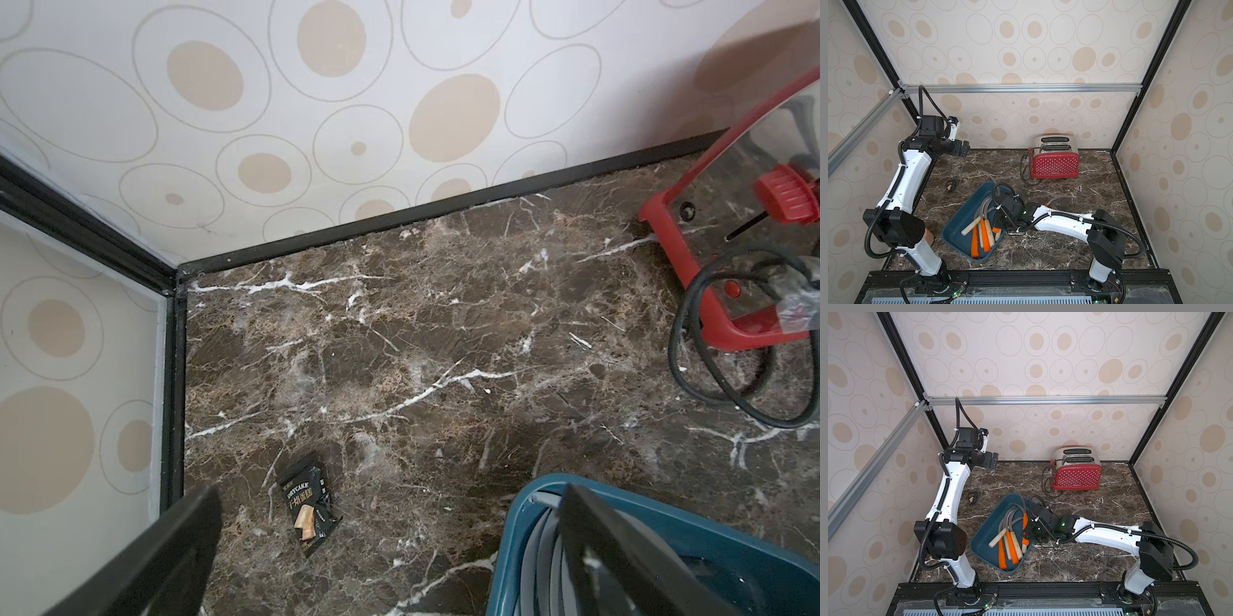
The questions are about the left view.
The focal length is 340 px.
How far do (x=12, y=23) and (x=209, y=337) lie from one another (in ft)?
0.996

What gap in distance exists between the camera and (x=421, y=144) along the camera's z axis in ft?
1.343

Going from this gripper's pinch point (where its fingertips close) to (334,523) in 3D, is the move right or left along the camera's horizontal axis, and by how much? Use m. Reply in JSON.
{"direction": "left", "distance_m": 0.071}

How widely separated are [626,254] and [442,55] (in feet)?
0.984

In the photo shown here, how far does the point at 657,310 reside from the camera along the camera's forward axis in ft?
1.331

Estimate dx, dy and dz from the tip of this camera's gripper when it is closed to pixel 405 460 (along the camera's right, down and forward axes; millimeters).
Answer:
(0, 103, 276)

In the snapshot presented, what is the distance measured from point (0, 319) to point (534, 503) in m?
0.526

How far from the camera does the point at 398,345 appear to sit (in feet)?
1.350

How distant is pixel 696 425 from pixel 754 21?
394 mm

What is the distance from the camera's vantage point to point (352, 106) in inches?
13.58

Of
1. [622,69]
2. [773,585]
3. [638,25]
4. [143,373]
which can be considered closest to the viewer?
[773,585]

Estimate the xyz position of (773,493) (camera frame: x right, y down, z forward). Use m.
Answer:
(0.343, 0.164, 0.345)

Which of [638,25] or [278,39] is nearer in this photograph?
[278,39]

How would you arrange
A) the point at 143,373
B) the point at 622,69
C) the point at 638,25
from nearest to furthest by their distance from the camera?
the point at 638,25 → the point at 622,69 → the point at 143,373

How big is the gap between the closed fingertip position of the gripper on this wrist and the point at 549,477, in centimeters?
24.6

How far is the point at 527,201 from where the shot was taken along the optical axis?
463 mm

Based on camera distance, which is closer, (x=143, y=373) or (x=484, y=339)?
(x=484, y=339)

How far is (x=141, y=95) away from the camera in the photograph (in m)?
0.283

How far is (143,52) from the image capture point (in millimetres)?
257

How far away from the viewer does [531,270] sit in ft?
1.415

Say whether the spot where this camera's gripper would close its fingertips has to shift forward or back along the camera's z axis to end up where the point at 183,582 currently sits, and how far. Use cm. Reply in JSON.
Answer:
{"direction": "back", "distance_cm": 1.9}

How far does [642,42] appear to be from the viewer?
0.366m

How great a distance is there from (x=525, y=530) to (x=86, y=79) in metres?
0.533

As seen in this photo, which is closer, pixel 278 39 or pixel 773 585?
pixel 278 39

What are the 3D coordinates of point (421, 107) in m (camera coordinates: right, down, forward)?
(0.012, -0.200, 0.368)

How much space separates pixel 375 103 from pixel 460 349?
265 mm

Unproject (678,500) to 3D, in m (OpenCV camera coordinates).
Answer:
(0.258, 0.174, 0.347)
